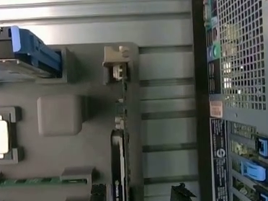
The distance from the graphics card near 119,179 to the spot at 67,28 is 7.4 inches.
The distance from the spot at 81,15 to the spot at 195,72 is 5.9 inches.
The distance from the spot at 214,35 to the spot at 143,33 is 3.3 inches.
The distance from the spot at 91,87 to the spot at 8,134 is 4.3 inches.
